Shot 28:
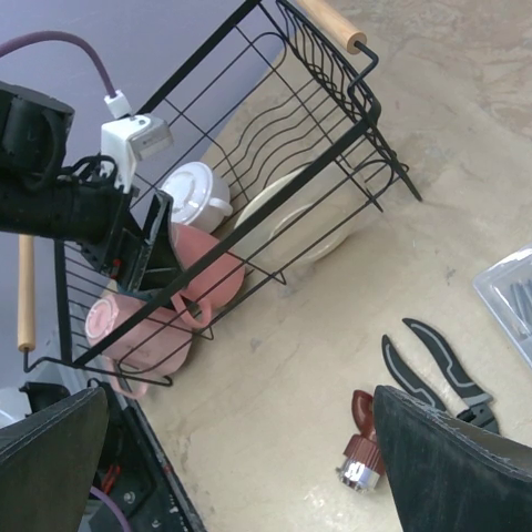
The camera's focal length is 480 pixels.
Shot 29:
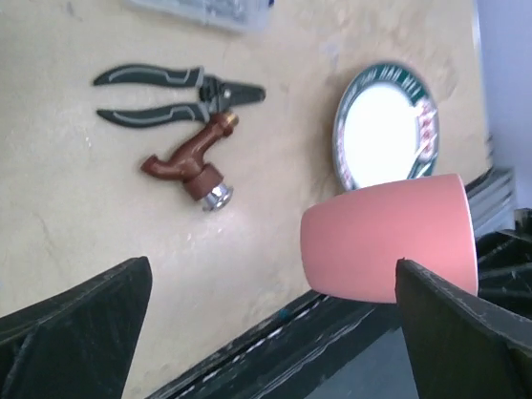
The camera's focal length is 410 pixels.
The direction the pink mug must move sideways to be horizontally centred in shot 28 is right.
